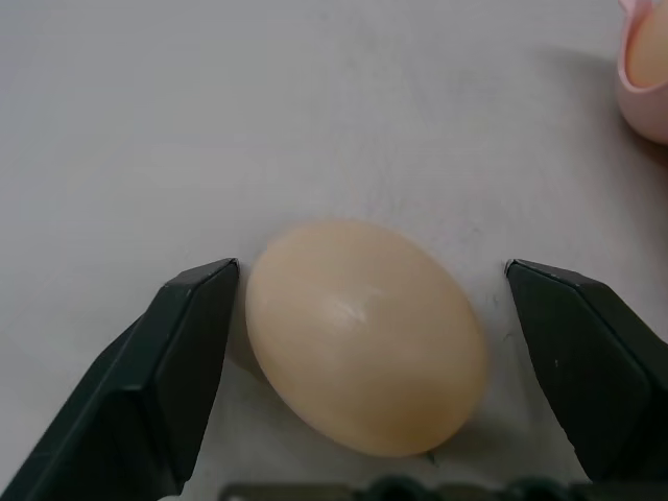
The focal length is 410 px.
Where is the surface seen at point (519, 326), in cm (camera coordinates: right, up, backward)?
(4.4, -1.8, -9.9)

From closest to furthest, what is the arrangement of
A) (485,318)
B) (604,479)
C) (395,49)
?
(604,479) < (485,318) < (395,49)

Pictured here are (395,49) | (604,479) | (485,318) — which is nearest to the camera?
(604,479)

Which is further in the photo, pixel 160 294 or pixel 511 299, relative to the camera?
pixel 511 299

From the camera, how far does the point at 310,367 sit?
0.236ft

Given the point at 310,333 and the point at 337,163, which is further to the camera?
the point at 337,163

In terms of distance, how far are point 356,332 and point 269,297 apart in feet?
0.061

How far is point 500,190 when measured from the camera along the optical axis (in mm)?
115

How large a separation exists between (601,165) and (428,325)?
8.6 cm

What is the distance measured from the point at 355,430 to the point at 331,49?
0.395 ft

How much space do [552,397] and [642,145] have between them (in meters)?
0.089

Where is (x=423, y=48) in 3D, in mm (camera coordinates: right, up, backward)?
(30, 70, -140)

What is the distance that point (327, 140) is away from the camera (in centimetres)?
12.1

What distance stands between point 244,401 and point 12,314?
0.057 meters

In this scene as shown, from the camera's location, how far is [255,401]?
0.283 ft

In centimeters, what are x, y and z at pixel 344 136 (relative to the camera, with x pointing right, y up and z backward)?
(0.3, 3.5, -12.2)

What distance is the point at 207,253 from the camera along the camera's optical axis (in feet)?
0.335

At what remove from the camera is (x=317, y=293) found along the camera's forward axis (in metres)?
0.072

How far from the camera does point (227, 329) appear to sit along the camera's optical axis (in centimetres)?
8.9

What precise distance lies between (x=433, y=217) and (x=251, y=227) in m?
0.048

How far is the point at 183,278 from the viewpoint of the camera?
3.24 inches

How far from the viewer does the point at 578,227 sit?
0.110 meters

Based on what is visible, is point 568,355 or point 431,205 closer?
point 568,355
